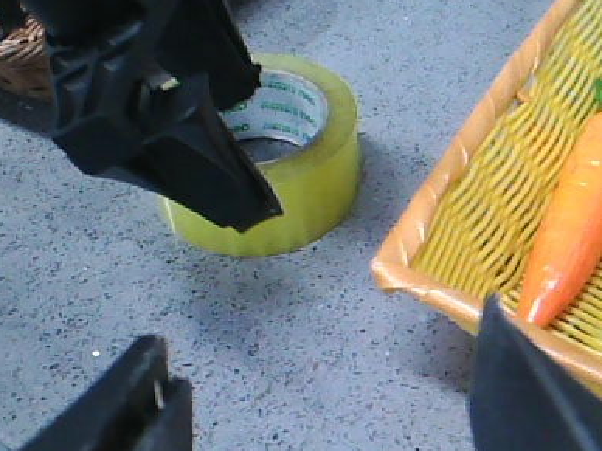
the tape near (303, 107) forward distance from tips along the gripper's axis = 12 inches
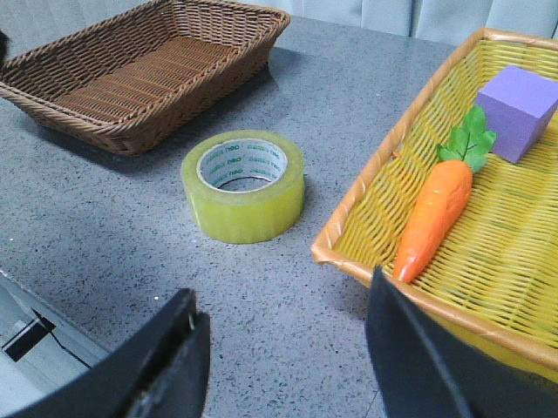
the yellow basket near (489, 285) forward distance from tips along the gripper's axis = 7 inches
